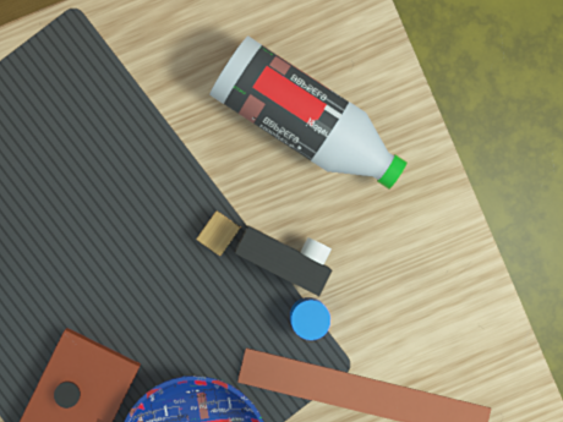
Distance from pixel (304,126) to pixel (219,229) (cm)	13 cm
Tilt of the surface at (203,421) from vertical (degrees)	90°
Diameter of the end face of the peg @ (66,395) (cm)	2 cm
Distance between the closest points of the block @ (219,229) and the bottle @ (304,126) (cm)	8 cm
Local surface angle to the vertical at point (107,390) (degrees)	90°
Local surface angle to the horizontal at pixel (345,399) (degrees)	0°
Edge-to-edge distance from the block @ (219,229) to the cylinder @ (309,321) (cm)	8 cm
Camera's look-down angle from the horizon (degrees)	87°
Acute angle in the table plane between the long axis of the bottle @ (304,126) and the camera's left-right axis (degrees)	33°
